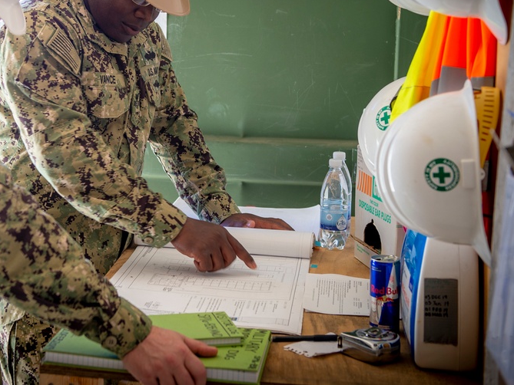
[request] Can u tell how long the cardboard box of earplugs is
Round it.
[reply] It's about 0.2 m long.
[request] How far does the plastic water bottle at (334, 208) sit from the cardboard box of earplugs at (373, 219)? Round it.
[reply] About 0.2 m, straight-line.
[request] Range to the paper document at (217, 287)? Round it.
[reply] It's 2.0 m away.
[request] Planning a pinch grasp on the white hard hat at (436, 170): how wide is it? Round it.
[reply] roughly 0.2 m
